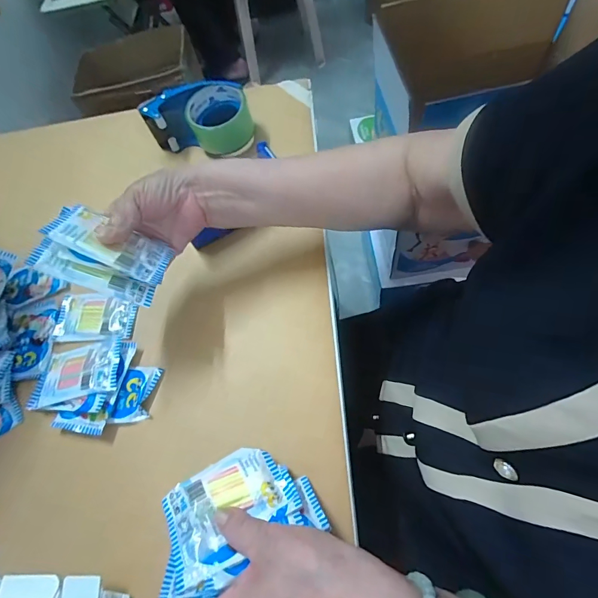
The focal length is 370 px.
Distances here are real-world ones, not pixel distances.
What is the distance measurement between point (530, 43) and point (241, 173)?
613 mm

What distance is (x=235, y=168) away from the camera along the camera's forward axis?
14.86 inches

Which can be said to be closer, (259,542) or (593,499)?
(593,499)

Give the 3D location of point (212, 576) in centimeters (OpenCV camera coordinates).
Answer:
(-6.5, 20.8, 27.7)

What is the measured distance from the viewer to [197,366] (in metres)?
0.427

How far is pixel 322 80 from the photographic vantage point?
70.92 inches

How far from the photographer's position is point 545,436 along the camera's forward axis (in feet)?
0.720

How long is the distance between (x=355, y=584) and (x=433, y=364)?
0.221 meters

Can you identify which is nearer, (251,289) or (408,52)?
(251,289)

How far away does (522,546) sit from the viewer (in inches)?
9.35

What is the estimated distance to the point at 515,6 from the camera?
0.580 meters

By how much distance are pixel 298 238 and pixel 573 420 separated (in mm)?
332

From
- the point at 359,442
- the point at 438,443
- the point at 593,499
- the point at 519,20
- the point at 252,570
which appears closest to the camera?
the point at 593,499

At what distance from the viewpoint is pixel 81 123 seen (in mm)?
658

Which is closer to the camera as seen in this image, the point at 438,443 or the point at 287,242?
the point at 438,443

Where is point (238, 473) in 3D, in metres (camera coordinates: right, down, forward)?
(-0.054, 0.157, 0.332)

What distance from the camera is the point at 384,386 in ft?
1.533

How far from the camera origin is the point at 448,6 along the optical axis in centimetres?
57.1

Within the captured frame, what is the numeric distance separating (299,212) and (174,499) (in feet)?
0.986

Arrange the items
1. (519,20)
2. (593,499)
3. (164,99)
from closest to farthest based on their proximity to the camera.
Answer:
(593,499) → (164,99) → (519,20)

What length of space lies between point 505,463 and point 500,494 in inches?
0.97

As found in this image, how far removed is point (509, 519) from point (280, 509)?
0.560 feet

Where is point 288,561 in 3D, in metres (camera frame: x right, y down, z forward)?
(-0.007, 0.183, 0.258)
